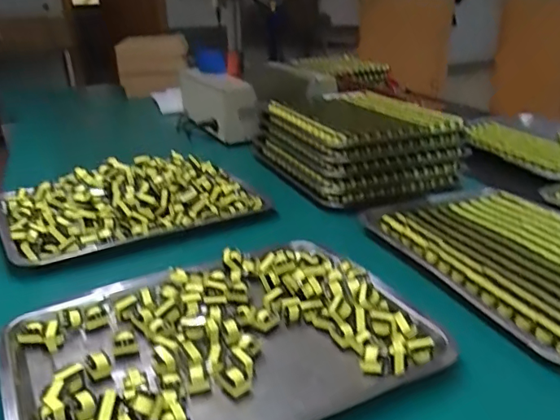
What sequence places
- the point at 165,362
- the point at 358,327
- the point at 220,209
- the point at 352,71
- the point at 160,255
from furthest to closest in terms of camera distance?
the point at 352,71, the point at 220,209, the point at 160,255, the point at 358,327, the point at 165,362

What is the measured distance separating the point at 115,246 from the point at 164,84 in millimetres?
1197

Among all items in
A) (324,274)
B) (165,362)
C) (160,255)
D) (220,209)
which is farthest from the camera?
(220,209)

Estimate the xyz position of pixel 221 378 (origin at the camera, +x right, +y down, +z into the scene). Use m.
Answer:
(-0.053, 0.153, 0.464)

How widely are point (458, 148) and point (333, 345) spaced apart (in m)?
0.514

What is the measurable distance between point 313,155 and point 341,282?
1.275 feet

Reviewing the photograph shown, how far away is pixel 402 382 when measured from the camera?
0.432 m

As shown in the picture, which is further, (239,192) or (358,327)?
(239,192)

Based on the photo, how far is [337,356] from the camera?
1.645 feet

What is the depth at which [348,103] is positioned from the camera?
1.124 metres

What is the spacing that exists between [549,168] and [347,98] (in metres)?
0.439

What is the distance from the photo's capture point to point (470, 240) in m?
0.686

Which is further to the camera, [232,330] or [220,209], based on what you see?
[220,209]

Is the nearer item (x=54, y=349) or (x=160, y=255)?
(x=54, y=349)

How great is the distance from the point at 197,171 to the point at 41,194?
241 millimetres

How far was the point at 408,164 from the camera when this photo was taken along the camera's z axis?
0.865 m

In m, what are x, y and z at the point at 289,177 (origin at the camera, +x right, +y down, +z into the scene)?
(0.019, -0.064, 1.013)

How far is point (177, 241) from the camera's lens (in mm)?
728

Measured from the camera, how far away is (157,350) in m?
0.473

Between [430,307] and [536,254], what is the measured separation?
152mm

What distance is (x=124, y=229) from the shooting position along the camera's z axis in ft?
2.333

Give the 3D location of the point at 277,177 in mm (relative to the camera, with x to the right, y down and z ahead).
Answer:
(-6, -70, 1082)

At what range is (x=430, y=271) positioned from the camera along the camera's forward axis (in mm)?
648
